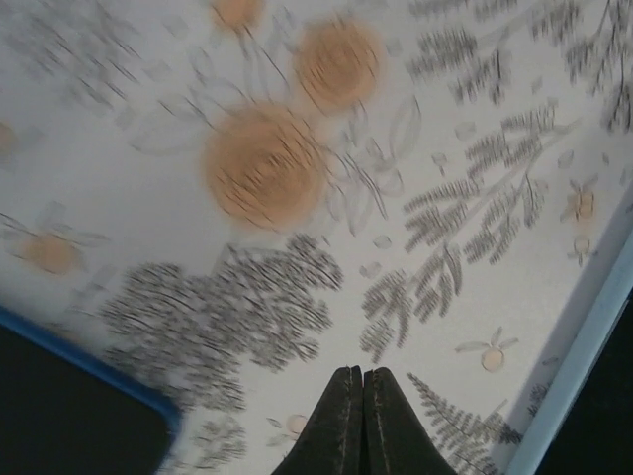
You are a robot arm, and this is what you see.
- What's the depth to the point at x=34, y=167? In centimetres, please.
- Roughly 15.0 centimeters from the viewpoint.
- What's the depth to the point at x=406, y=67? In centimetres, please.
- Roughly 14.1 centimeters from the viewpoint.
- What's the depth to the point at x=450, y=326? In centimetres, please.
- Roughly 14.8 centimeters from the viewpoint.
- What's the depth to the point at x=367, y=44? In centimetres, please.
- Roughly 14.1 centimeters from the viewpoint.
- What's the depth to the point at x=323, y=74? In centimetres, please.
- Roughly 14.3 centimeters from the viewpoint.
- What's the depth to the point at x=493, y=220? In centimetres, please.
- Roughly 14.4 centimeters from the viewpoint.
